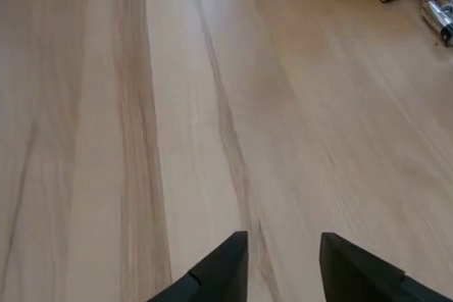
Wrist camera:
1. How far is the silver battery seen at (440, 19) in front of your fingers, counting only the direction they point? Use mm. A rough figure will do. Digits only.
208
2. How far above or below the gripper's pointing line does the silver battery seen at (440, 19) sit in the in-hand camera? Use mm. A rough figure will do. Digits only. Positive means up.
+89
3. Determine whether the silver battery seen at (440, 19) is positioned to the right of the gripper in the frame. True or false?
True.
